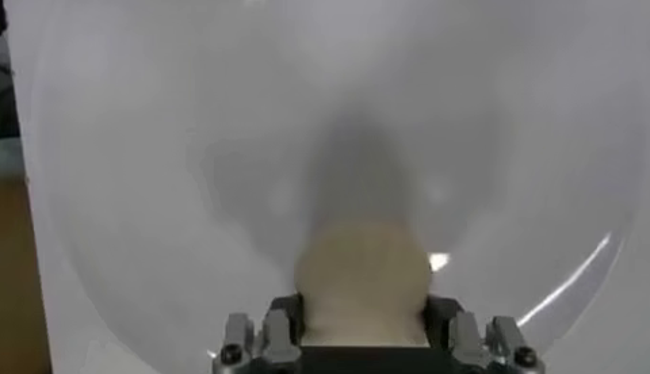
Q1. Point to a plate, then give the depth in cm.
A1. (174,152), 25.1 cm

